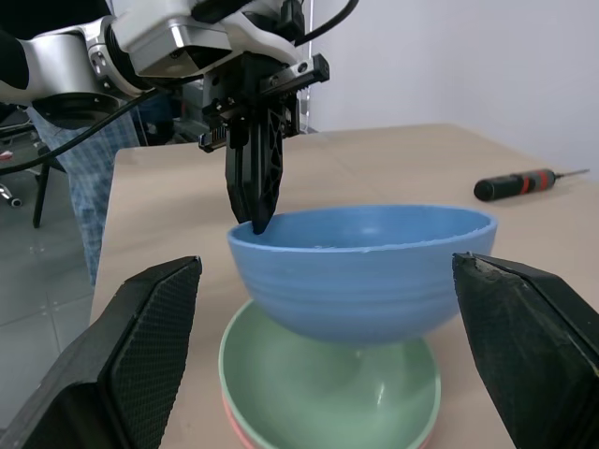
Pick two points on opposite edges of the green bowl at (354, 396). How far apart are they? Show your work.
True span ≈ 12.5 cm
Edge pixels: (218, 366), (436, 415)
Span in the image = √((436 - 218)² + (415 - 366)²) = 223 px
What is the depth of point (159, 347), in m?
0.073
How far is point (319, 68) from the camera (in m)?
0.210
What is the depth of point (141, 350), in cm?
6.6
